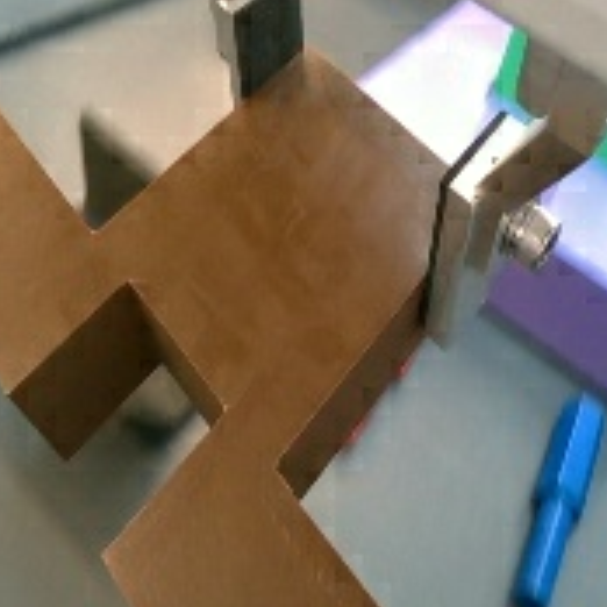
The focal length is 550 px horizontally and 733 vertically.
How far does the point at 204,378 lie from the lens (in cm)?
11.7

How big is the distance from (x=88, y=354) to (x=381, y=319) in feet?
0.23

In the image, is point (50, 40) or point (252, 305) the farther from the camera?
point (50, 40)

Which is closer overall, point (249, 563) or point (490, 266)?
point (249, 563)

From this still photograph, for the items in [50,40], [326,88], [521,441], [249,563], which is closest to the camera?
[249,563]

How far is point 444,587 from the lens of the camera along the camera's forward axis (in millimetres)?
234

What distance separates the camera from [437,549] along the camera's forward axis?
0.800ft

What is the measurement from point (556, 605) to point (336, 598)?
0.19 meters

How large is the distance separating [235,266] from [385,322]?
36mm

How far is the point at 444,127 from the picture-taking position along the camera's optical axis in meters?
0.35

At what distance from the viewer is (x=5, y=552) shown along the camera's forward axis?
0.696 ft

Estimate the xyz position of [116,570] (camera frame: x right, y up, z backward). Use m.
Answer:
(-0.035, -0.037, -0.101)

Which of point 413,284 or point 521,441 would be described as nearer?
point 413,284

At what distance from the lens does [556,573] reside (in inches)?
9.11

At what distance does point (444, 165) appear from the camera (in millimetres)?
140

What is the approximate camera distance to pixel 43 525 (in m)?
0.22

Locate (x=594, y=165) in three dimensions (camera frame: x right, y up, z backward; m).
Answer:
(0.195, 0.069, -0.357)

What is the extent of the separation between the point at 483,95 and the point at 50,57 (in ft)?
1.04

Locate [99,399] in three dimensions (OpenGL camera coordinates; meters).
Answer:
(-0.052, -0.018, -0.140)

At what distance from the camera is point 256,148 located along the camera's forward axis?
0.14 meters

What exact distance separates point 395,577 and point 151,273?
0.16 meters

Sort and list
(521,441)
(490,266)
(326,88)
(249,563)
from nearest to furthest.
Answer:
(249,563), (490,266), (326,88), (521,441)

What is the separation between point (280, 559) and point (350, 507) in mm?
155
